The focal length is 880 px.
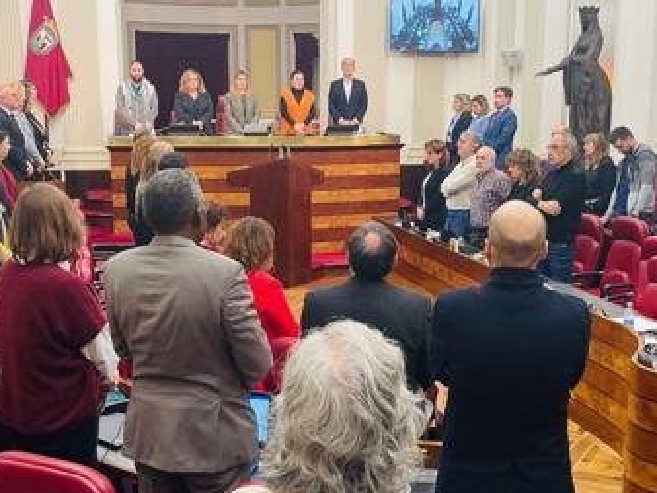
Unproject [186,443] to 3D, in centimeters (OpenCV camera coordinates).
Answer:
(-35, 49, 223)

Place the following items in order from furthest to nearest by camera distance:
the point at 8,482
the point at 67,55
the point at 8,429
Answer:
1. the point at 67,55
2. the point at 8,429
3. the point at 8,482

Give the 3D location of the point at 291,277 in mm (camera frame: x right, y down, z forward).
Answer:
(-318, 270, 7727)

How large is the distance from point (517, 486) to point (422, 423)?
974mm

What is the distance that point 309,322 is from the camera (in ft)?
8.56

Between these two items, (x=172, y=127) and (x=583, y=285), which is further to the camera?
(x=172, y=127)

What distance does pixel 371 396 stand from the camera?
117 cm

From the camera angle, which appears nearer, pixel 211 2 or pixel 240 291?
pixel 240 291

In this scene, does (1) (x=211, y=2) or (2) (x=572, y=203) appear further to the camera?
(1) (x=211, y=2)

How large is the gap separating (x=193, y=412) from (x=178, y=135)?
637cm

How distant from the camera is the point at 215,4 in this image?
13.4 meters

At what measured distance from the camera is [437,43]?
35.8 feet

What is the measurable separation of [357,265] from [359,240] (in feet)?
0.24

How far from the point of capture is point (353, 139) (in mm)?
8240

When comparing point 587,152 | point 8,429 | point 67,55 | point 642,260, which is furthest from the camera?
point 67,55

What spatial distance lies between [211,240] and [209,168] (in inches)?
157

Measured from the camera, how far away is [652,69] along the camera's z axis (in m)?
7.91

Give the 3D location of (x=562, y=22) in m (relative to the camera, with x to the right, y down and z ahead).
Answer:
(2.54, -2.44, 9.40)

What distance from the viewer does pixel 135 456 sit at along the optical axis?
227 centimetres

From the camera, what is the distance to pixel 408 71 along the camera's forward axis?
433 inches

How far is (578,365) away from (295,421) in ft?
3.68

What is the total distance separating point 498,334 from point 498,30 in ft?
30.4

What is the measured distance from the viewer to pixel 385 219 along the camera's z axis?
8.11 meters
